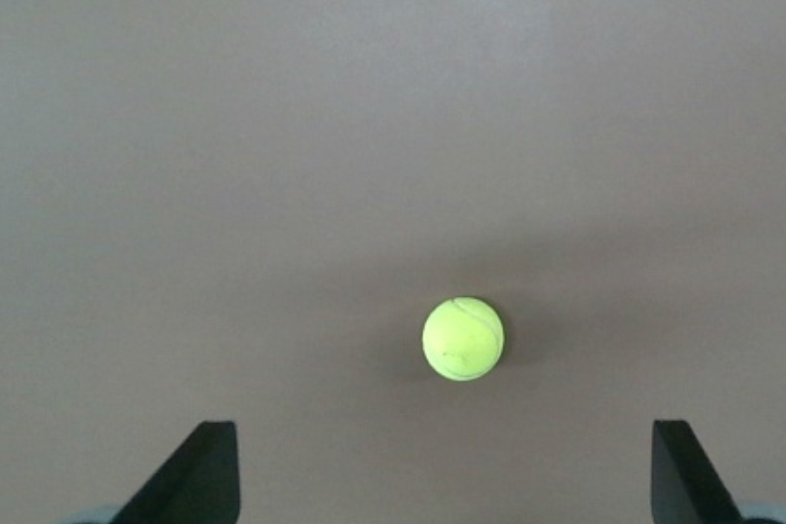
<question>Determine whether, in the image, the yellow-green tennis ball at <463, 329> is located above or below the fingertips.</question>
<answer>Above</answer>
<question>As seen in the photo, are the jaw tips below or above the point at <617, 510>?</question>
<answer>Above</answer>
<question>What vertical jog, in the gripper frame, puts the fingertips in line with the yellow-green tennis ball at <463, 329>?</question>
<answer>9.8 cm down</answer>
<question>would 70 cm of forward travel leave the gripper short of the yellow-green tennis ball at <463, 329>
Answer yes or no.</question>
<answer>No</answer>
